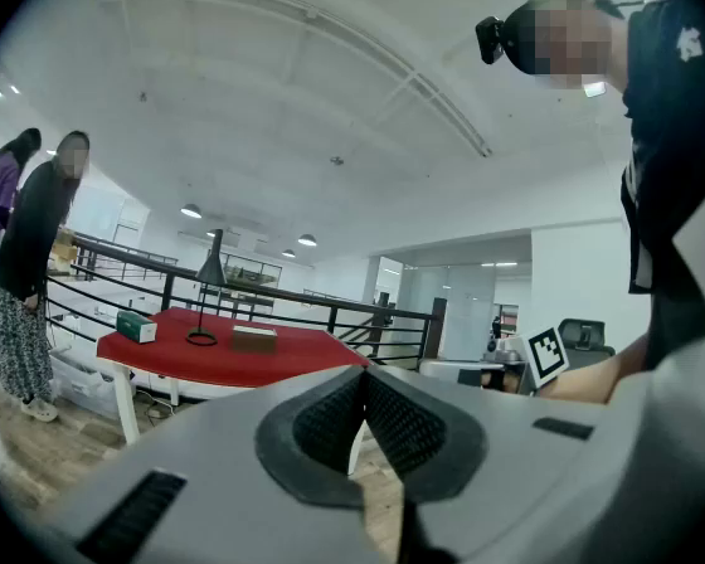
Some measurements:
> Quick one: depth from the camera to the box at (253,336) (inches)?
31.1 inches
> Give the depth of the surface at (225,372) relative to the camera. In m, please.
0.592 metres
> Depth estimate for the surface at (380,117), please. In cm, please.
222.3 centimetres
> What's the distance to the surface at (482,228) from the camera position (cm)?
216.4 centimetres
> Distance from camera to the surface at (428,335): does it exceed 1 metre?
yes
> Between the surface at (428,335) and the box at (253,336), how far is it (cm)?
235.4 centimetres
